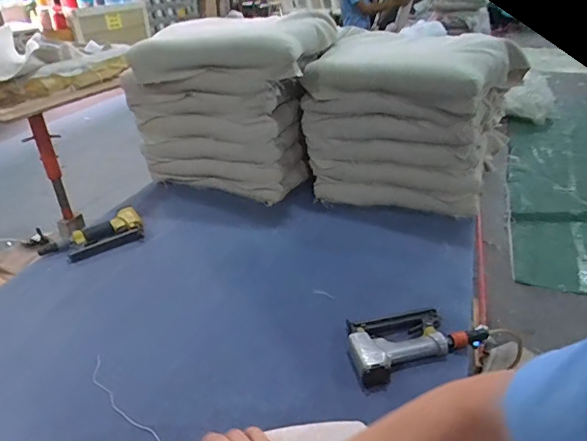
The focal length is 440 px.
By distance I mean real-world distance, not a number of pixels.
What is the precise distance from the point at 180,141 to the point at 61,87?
19.24 inches

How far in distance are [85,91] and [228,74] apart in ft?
2.393

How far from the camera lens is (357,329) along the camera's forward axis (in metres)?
0.804

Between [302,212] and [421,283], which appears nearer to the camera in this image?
[421,283]

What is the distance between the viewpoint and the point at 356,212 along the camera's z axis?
3.962 feet

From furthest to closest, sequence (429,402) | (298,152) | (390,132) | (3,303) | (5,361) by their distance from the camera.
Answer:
(298,152) → (390,132) → (3,303) → (5,361) → (429,402)

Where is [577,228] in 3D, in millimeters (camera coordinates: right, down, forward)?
(1558, 44, 2394)

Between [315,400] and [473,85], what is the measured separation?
0.738 meters

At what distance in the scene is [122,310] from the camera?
937mm

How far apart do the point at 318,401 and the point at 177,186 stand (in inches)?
35.23

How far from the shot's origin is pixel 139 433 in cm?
66.6

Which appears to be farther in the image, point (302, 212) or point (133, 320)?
point (302, 212)

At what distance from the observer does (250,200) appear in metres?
1.303

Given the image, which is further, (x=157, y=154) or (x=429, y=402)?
(x=157, y=154)

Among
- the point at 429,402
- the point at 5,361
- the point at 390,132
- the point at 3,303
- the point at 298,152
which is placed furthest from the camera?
the point at 298,152

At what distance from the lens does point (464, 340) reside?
78.8 centimetres

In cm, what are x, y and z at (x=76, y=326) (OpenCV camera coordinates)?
(-43.6, 21.4, 87.9)

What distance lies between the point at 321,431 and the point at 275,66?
2.798ft

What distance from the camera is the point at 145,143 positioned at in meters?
1.314

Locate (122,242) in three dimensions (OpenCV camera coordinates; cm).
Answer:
(-43.8, 5.6, 112.3)

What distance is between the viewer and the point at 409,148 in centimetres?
114.2

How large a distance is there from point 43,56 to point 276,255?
1015 millimetres

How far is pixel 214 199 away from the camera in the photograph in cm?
133.2
